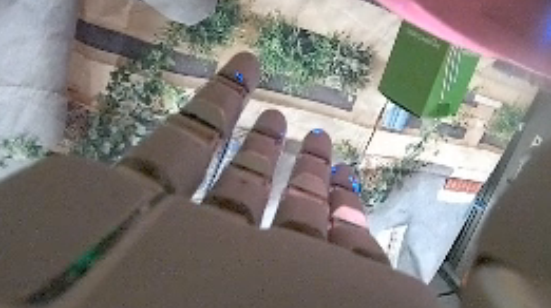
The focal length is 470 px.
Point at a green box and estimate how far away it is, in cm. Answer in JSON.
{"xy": [427, 74], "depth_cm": 44.6}
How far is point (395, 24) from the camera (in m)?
0.864
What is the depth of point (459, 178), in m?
1.191
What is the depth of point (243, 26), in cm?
72.1
